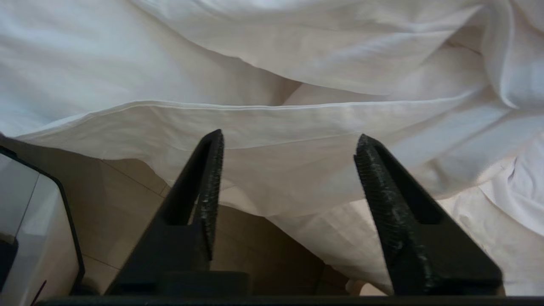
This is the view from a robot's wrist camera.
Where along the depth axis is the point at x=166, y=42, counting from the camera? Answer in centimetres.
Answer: That's 20.9 cm.
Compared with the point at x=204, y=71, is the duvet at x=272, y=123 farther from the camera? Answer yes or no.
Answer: No
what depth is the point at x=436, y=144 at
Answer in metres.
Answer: Approximately 0.131 m.
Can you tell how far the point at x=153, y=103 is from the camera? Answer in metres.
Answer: 0.157 m.
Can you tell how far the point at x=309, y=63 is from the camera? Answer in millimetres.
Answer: 149 mm, roughly.
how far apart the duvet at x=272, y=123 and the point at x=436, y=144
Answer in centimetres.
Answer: Roughly 8.2 cm.
